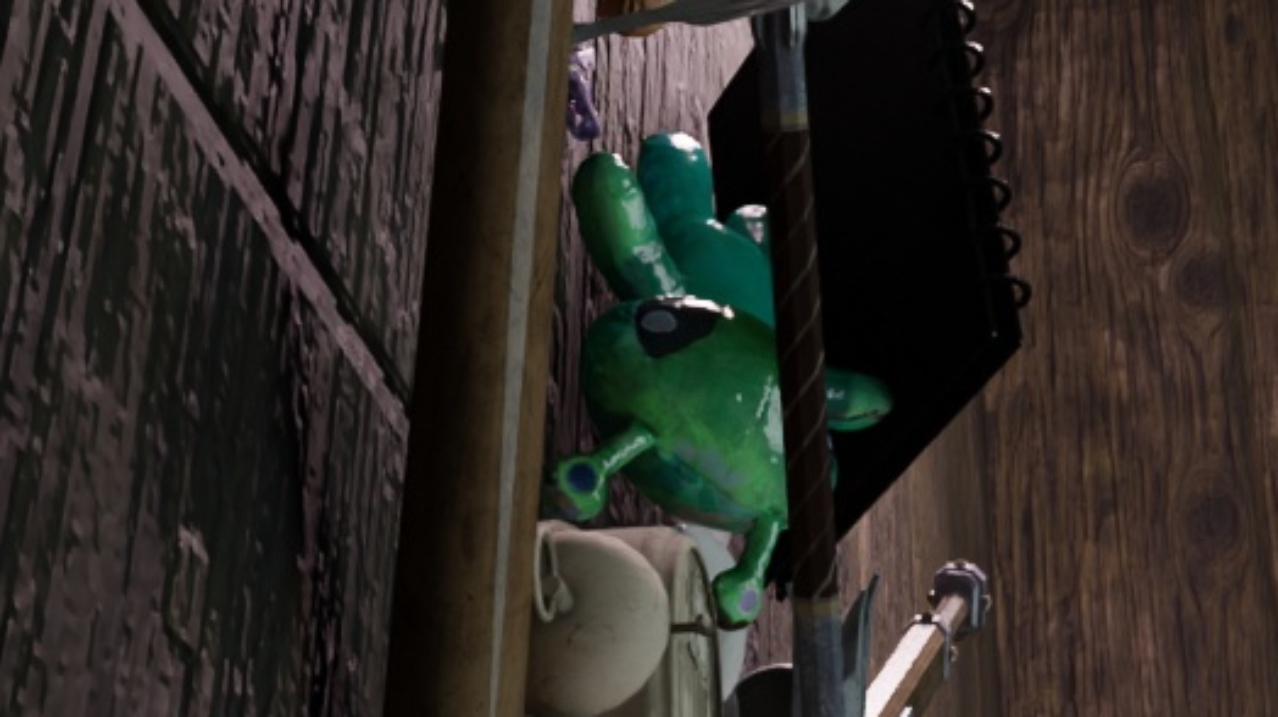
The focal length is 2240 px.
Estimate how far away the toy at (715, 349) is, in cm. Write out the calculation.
Edges: (569, 192), (892, 407)
True size ≈ 11.7 cm
Size in the image = sqrt((892 - 569)^2 + (407 - 192)^2) = 388 px
Depth = focal length * true size / size in the image = 2240 * 11.7 / 388 = 67.5 cm
